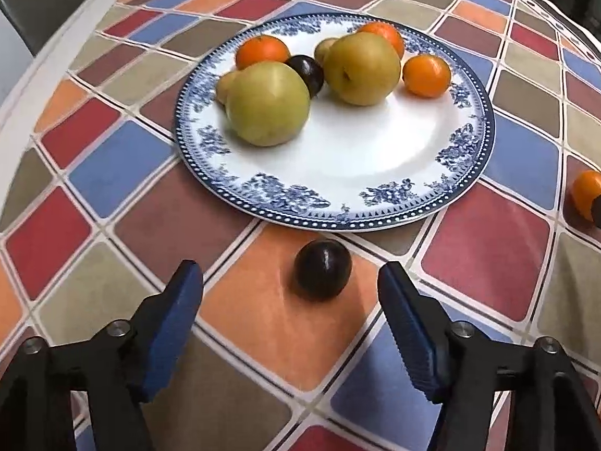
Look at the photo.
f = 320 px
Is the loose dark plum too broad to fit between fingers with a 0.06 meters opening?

No

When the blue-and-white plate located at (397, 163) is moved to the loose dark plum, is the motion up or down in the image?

Down

